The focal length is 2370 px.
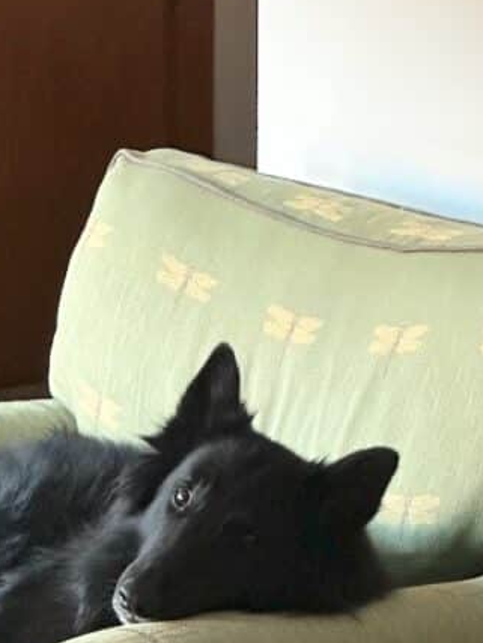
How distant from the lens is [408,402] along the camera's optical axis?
2498 millimetres

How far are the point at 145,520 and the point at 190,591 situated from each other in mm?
182

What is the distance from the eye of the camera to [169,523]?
227 cm

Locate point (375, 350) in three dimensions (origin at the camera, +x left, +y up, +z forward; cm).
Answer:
(-14, -3, 255)

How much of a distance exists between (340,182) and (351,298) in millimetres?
687

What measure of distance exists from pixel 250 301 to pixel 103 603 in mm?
493

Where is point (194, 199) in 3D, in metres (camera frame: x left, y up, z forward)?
(0.06, 0.15, 2.84)

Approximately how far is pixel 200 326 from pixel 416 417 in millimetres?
346

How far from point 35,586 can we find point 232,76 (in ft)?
10.6

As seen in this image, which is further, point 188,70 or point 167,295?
point 188,70

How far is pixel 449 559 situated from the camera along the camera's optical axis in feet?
8.07

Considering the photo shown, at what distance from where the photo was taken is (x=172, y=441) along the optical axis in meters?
2.38

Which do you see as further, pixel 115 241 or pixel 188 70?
pixel 188 70

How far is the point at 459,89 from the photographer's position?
307 cm

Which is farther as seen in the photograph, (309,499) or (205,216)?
(205,216)

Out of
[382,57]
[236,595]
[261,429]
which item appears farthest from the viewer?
[382,57]

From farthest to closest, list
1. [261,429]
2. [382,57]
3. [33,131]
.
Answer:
[33,131]
[382,57]
[261,429]

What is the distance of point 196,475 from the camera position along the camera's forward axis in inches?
90.2

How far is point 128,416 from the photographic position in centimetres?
278

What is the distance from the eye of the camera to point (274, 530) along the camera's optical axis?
87.9 inches

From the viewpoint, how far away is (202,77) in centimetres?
551

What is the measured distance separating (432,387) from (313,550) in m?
0.32

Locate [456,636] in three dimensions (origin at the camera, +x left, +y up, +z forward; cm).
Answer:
(-20, -30, 224)
